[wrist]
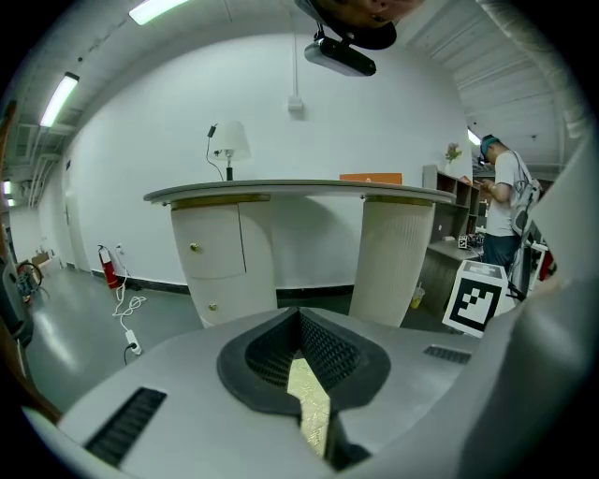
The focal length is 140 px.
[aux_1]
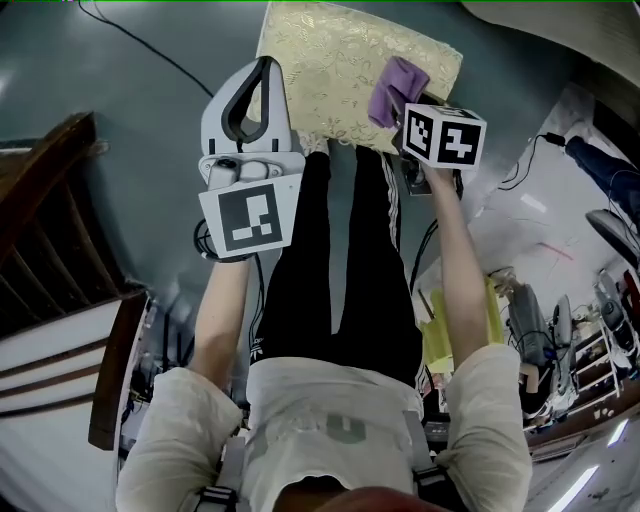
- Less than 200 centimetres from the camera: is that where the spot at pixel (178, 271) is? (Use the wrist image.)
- Yes
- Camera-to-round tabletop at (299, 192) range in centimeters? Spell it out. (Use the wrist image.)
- Thirty-six centimetres
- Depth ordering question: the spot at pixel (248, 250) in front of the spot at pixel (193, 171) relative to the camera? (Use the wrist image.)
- Yes
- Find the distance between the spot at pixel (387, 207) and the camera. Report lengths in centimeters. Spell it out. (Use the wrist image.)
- Forty-three centimetres
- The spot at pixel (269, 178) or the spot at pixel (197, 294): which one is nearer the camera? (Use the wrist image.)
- The spot at pixel (197, 294)
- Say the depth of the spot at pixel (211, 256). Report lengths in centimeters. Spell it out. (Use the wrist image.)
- Thirty-eight centimetres
